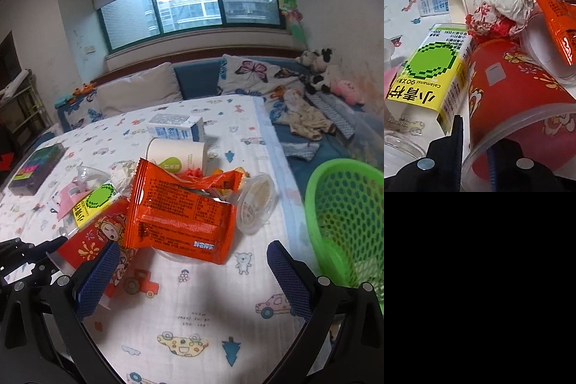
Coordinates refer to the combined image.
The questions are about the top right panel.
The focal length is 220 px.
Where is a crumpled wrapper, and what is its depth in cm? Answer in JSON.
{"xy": [501, 10], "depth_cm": 16.8}
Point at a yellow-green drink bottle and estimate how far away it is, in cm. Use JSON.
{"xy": [429, 89], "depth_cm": 16.8}
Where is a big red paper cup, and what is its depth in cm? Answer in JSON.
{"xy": [519, 96], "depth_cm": 11.4}
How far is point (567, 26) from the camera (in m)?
0.164
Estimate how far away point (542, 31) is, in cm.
18.1
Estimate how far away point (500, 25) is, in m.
0.182
